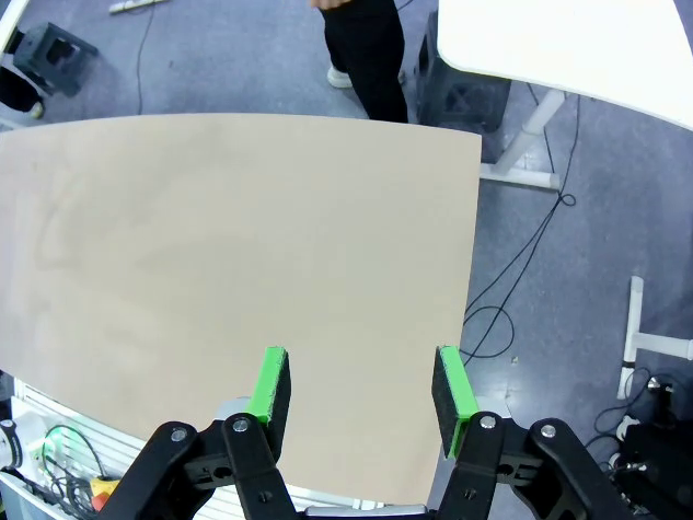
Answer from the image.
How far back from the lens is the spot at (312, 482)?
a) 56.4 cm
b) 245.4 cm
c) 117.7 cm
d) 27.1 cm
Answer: a) 56.4 cm
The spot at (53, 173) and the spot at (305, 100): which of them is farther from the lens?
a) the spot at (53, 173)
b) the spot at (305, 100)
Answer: b) the spot at (305, 100)
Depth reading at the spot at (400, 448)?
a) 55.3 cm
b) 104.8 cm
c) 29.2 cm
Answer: a) 55.3 cm
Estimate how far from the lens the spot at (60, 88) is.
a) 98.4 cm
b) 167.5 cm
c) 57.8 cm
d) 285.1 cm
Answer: b) 167.5 cm
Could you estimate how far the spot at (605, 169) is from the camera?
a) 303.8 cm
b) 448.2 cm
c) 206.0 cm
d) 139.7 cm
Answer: d) 139.7 cm
